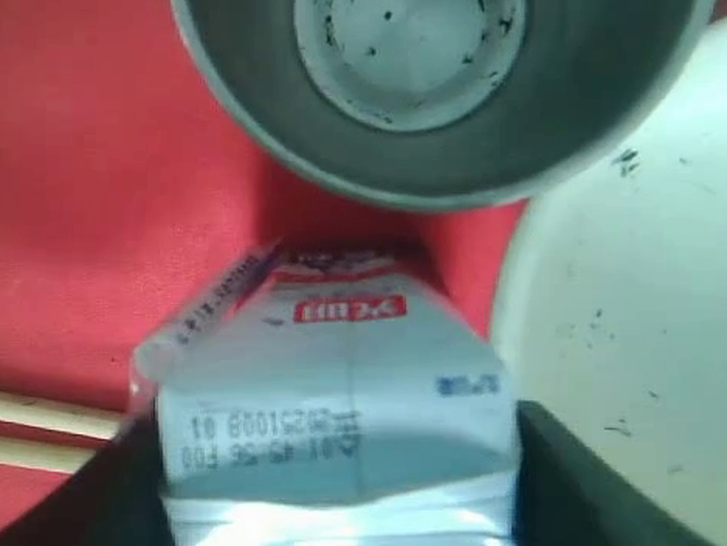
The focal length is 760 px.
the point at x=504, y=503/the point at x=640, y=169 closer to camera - the point at x=504, y=503
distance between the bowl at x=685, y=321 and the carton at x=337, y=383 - 12.7 centimetres
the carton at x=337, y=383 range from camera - 9.3 centimetres
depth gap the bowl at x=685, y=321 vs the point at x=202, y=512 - 9.7 centimetres
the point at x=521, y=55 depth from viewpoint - 18.0 centimetres
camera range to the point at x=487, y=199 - 11.2 centimetres
